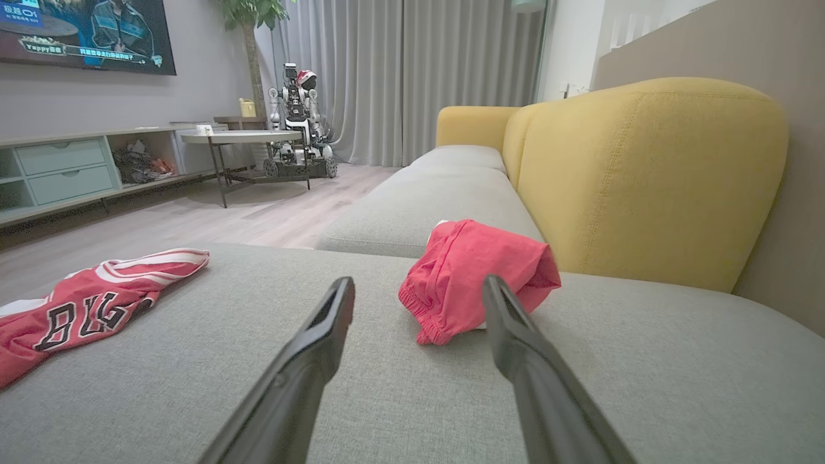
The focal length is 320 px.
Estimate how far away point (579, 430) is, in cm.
5.7
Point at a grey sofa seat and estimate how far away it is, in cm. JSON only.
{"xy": [697, 366], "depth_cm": 30.4}
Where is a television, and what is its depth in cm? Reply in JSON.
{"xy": [93, 34], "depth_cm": 178.9}
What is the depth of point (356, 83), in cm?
359.5
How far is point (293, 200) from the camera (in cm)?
230.2
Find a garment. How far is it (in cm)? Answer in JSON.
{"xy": [474, 250], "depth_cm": 30.8}
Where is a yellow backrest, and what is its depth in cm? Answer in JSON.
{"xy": [651, 160], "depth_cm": 50.8}
